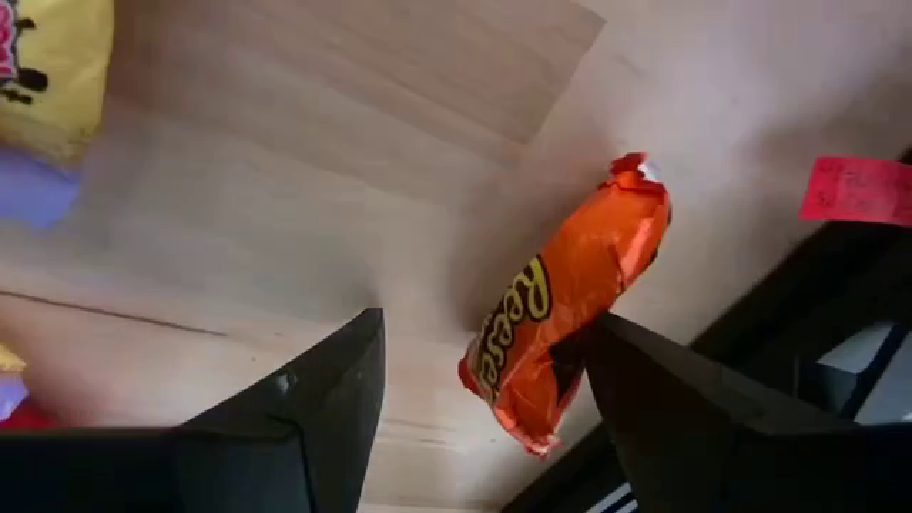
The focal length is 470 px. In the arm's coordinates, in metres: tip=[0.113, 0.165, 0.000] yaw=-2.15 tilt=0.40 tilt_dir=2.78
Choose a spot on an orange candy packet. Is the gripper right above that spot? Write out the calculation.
Orange candy packet: pixel (520, 364)
Where the gripper would land: (499, 332)
Error right in the picture ≈ 0.003 m
Error up in the picture ≈ 0.005 m (as if seen from straight overhead; perspective puts the point's pixel below the landing spot)
Picture right, in the arm's axes = (cos(yaw), sin(yaw)) = (cos(-2.15), sin(-2.15)) = (-0.547, -0.837)
Picture up, in the arm's axes = (-sin(yaw), cos(yaw)) = (0.837, -0.547)
Move = error right × picture right + error up × picture up = 0.003 × (-0.547, -0.837) + 0.005 × (0.837, -0.547) = (0.003, -0.005) m
Target = tip + move = (0.113, 0.165) + (0.003, -0.005) = (0.116, 0.160) m
Length of the move = √(0.003² + (-0.005)²) = 0.006 m
Lined up (within 0.02 m)? 0.006 < 0.02, so yes
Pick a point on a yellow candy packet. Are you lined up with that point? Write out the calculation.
Yellow candy packet: pixel (54, 30)
Where the gripper would land: (499, 332)
Error right in the picture ≈ -0.060 m
Error up in the picture ≈ 0.070 m
Picture right, in the arm's axes = (cos(yaw), sin(yaw)) = (cos(-2.15), sin(-2.15)) = (-0.547, -0.837)
Picture up, in the arm's axes = (-sin(yaw), cos(yaw)) = (0.837, -0.547)
Move = error right × picture right + error up × picture up = -0.060 × (-0.547, -0.837) + 0.070 × (0.837, -0.547) = (0.091, 0.012) m
Target = tip + move = (0.113, 0.165) + (0.091, 0.012) = (0.204, 0.177) m
Length of the move = √(0.091² + 0.012²) = 0.092 m
Lined up (within 0.02 m)? 0.092 ≥ 0.02, so no
